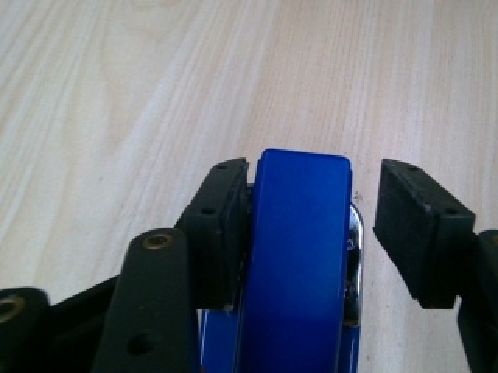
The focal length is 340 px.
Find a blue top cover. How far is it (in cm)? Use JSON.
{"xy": [291, 310], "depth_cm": 8.1}
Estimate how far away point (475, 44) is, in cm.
17.4
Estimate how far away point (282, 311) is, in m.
0.080
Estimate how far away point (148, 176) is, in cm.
14.4
